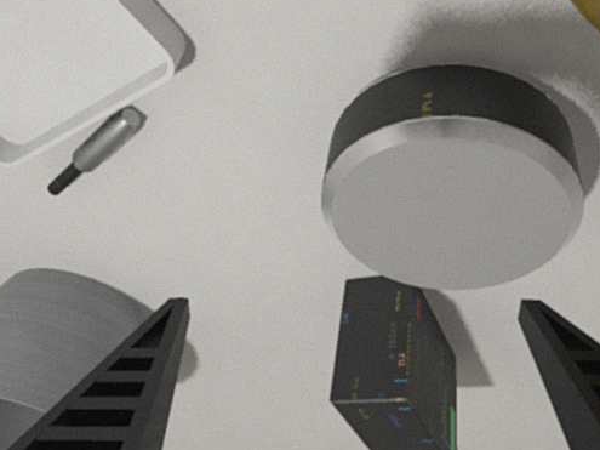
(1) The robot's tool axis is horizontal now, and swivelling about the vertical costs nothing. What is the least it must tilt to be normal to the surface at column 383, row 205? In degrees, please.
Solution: around 90 deg
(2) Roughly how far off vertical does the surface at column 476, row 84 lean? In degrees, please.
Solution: around 0 deg
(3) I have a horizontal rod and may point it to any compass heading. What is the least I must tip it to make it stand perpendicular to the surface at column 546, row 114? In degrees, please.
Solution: around 0 deg
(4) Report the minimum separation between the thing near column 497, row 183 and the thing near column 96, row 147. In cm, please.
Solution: around 7cm
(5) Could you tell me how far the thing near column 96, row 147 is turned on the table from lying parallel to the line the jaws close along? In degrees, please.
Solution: around 47 deg
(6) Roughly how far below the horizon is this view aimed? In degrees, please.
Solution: around 38 deg
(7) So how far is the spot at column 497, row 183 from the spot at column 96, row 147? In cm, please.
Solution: around 15cm
